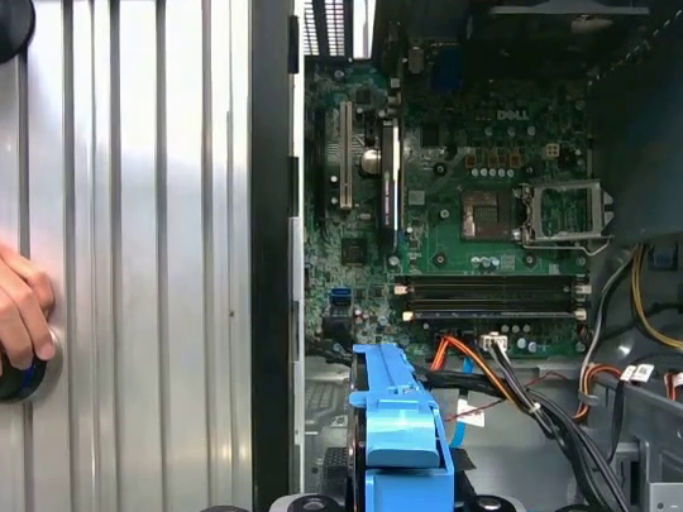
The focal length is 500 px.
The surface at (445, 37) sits 374mm from the camera.
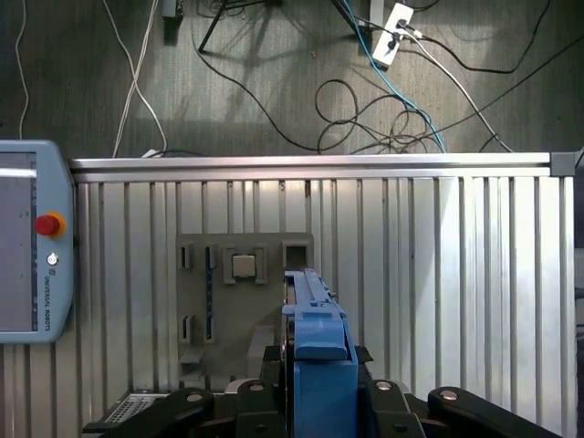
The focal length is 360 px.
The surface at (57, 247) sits 521mm from the camera.
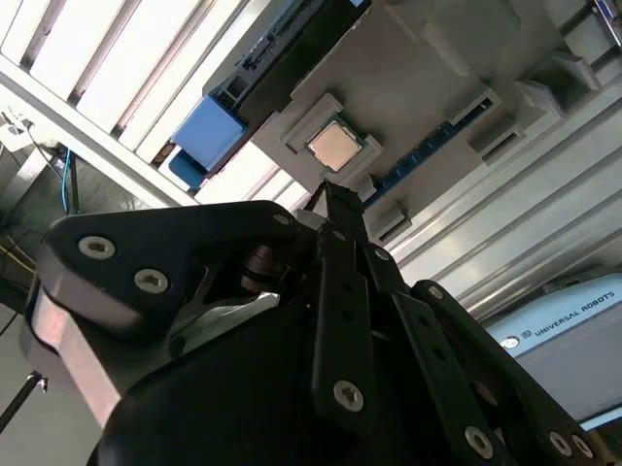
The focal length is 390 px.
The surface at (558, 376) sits 428mm from the camera.
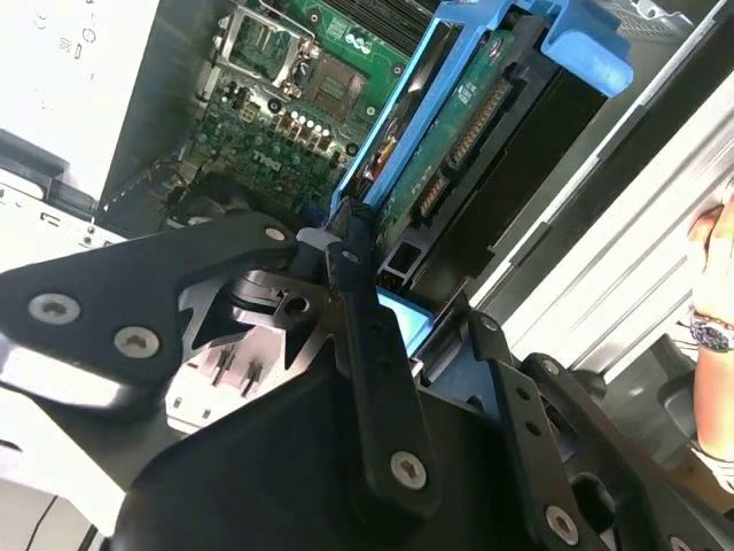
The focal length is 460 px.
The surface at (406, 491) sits 62mm from the camera.
